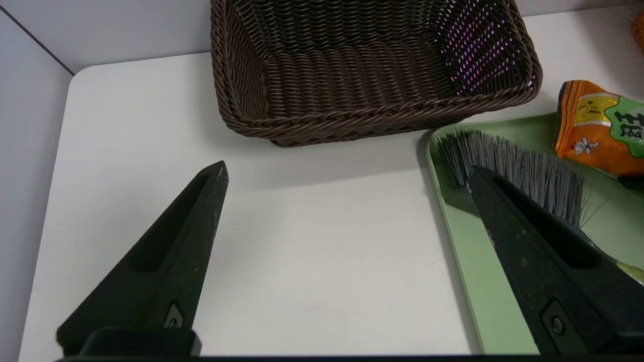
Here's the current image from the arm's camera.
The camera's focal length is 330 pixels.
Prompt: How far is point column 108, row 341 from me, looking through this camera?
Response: Depth: 6cm.

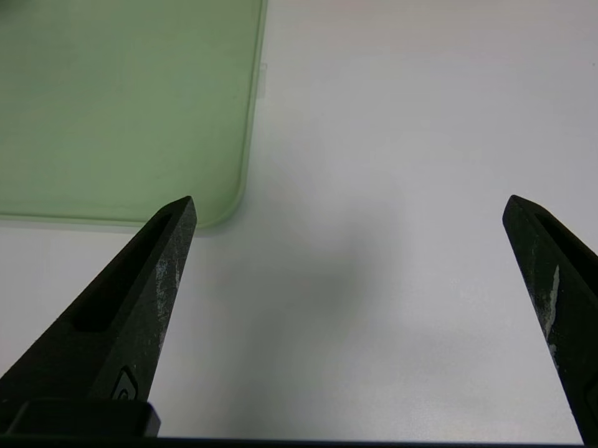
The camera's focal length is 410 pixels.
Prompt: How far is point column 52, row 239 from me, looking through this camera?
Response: Depth: 31cm.

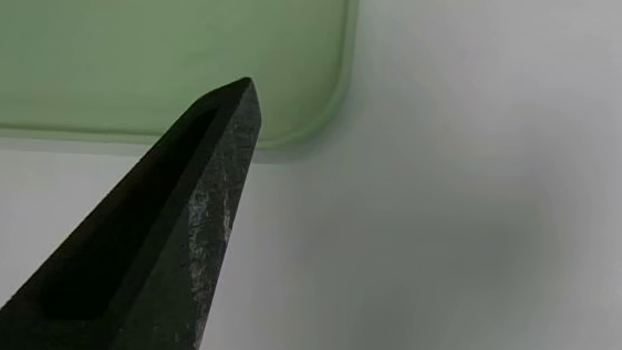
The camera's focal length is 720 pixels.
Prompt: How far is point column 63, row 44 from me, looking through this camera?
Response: Depth: 34cm.

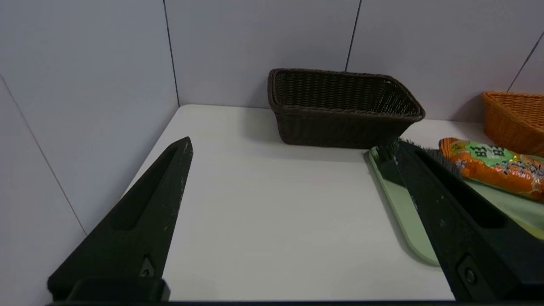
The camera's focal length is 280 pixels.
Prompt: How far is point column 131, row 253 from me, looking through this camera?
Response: Depth: 7cm.

